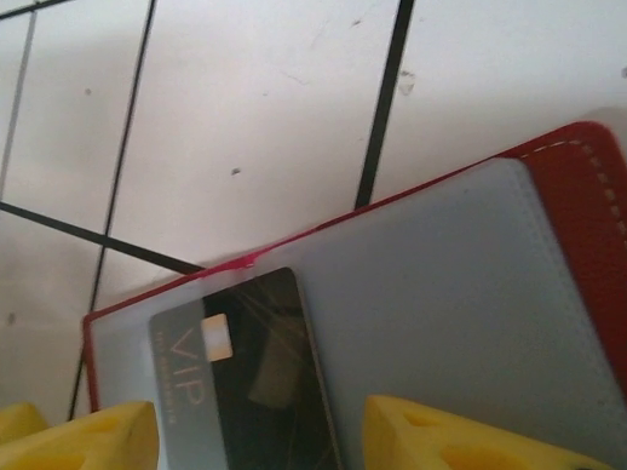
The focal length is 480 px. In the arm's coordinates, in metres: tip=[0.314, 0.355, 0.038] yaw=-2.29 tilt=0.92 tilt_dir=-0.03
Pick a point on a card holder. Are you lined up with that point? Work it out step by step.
Card holder: at (587, 206)
Spot straight below the gripper: (299, 415)
Offset right in the image: about 0.056 m
Offset up in the image: about 0.037 m
Image right, in the arm's axes = (cos(yaw), sin(yaw)) = (cos(-2.29), sin(-2.29)) = (-0.659, -0.752)
Image up, in the arm's axes = (-sin(yaw), cos(yaw)) = (0.752, -0.659)
Move = offset right * image right + offset up * image up = 0.056 * (-0.659, -0.752) + 0.037 * (0.752, -0.659) = (-0.009, -0.066) m
Goal = tip + move = (0.314, 0.355) + (-0.009, -0.066) = (0.305, 0.289) m
Distance to move = sqrt((-0.009)^2 + (-0.066)^2) = 0.067 m
Lined up (within 0.02 m)? 0.067 >= 0.02, so no
